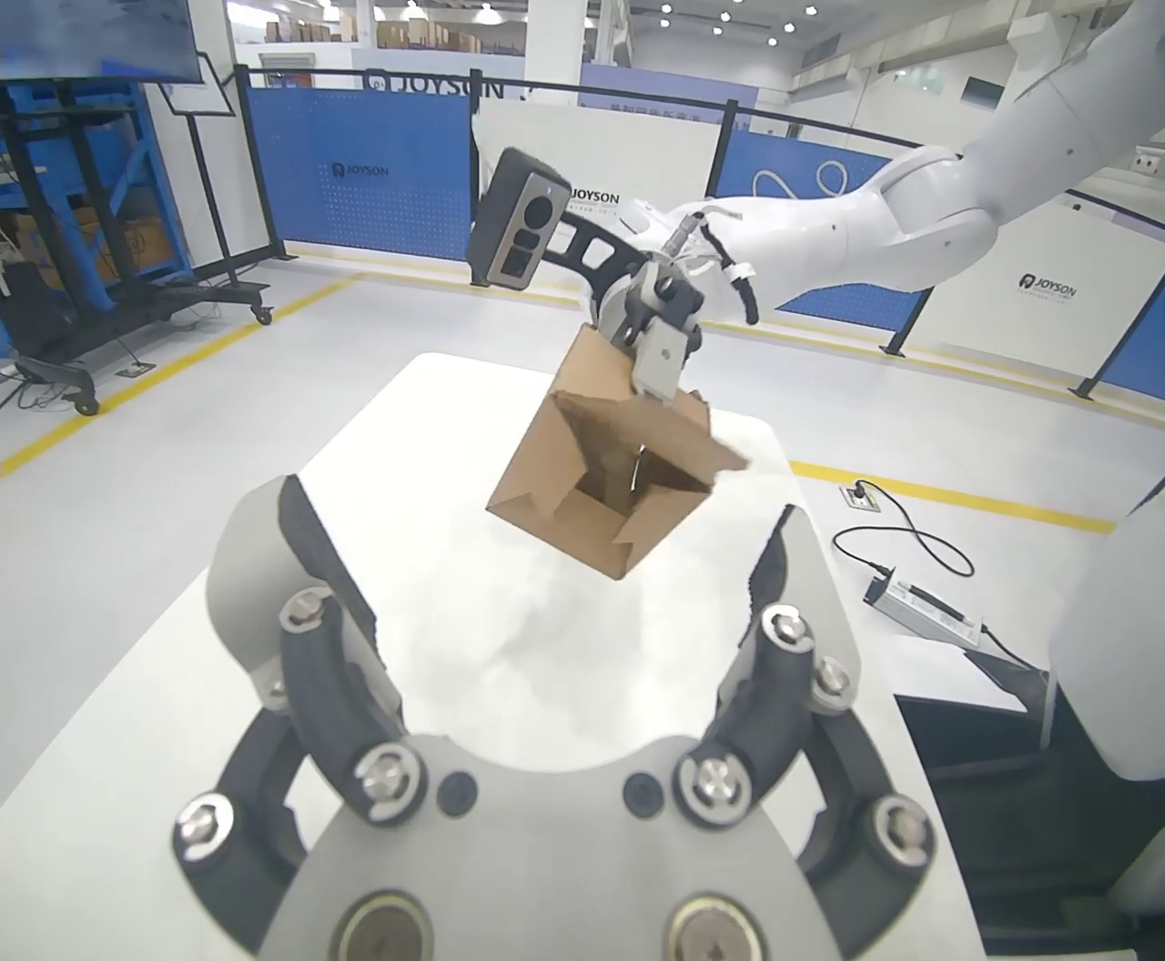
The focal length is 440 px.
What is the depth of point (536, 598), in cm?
38.5
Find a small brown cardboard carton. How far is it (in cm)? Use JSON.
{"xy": [612, 505], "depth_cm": 21.5}
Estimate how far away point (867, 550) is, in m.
1.40
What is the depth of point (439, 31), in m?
3.41
